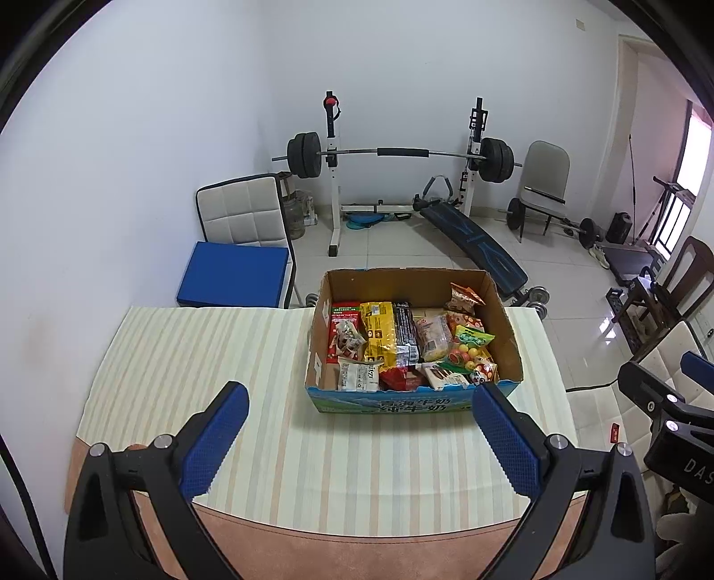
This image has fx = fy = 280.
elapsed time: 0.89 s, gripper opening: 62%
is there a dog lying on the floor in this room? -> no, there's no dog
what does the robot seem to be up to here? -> it looks like it's about to pick packaged snacks out of a box or sort them.
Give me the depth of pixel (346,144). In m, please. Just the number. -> 1.763
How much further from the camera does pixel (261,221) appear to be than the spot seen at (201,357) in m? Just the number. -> 0.534
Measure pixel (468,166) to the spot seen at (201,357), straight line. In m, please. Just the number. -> 1.885
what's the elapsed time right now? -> 0.89 s
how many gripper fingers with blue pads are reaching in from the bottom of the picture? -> there are two blue-padded fingers.
